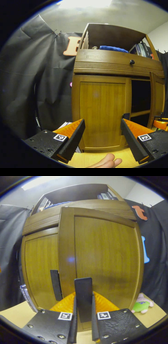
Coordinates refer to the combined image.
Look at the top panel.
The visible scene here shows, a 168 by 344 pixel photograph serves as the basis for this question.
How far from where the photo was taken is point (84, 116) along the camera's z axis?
0.991 ft

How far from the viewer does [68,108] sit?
69.5 cm

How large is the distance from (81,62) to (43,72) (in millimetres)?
458

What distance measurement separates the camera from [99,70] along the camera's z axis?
0.317 meters

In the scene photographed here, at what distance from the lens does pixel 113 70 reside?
310 millimetres

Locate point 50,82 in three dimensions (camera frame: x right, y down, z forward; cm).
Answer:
(-32.3, -2.0, 66.9)

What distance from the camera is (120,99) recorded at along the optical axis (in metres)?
0.295

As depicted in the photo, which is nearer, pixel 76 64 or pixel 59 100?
pixel 76 64

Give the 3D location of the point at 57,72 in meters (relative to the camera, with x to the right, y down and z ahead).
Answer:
(-0.270, -0.130, 0.708)

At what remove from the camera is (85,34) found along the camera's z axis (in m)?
0.430

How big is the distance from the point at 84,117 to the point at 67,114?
45.7 centimetres

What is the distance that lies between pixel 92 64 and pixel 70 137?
12.40 inches

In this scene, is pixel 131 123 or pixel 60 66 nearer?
pixel 131 123

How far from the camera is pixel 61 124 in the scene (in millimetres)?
668

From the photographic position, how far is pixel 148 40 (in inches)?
13.97

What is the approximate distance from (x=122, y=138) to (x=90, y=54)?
529 mm

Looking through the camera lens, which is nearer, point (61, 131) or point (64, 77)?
point (61, 131)
